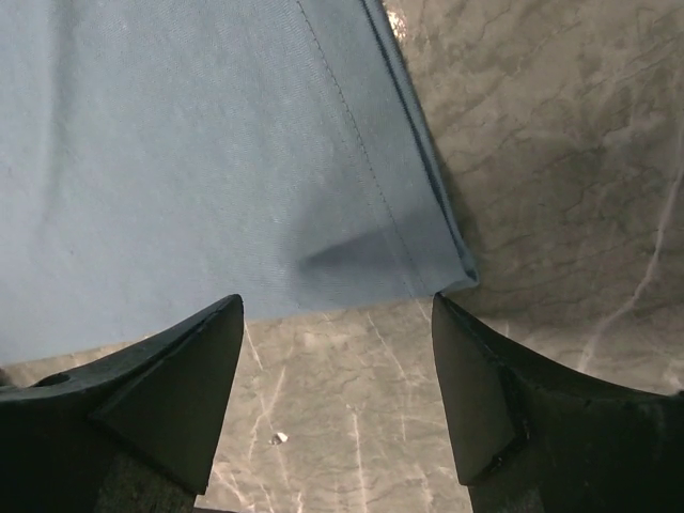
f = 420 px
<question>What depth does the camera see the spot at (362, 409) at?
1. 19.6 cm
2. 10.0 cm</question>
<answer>1. 19.6 cm</answer>
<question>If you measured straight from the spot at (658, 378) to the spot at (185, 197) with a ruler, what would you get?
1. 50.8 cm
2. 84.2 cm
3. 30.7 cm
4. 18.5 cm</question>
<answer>4. 18.5 cm</answer>
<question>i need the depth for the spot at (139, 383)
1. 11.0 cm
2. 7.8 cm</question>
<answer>2. 7.8 cm</answer>
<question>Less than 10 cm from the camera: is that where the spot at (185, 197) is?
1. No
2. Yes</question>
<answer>1. No</answer>
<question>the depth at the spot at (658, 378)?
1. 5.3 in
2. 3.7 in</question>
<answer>1. 5.3 in</answer>
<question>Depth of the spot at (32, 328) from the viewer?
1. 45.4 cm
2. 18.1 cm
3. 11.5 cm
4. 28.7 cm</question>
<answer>4. 28.7 cm</answer>
